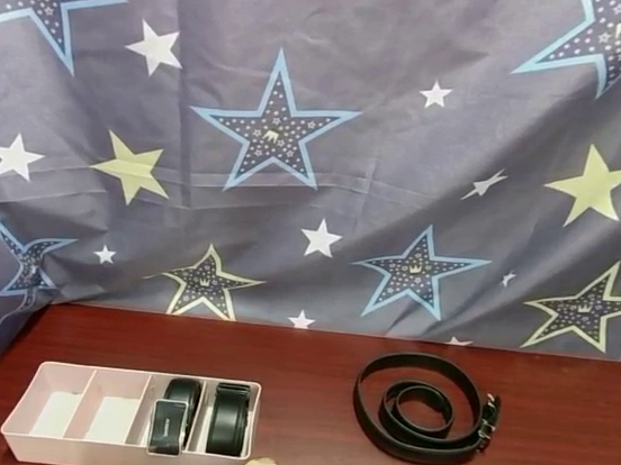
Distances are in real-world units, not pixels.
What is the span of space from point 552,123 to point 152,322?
25.48 inches

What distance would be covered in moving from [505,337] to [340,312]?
10.07 inches

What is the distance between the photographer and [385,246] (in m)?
0.80

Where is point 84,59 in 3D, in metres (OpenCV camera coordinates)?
(-0.266, -0.226, 0.647)

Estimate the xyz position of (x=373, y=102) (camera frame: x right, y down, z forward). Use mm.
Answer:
(73, -171, 672)

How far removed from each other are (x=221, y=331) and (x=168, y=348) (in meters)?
0.09

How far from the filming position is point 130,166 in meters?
0.72

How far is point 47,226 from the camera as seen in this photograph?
0.78 meters

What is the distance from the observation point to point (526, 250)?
2.491 feet

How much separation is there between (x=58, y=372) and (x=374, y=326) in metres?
0.47

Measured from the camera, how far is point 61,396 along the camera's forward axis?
705 mm

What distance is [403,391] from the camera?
748 millimetres

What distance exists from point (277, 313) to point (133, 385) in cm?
26.1

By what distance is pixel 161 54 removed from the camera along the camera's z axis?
621 mm

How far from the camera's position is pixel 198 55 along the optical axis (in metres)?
0.61

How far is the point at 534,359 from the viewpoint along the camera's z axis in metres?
0.87

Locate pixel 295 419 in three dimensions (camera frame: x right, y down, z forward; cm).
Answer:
(-2.1, 28.5, 73.6)

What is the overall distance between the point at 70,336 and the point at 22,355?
0.245ft
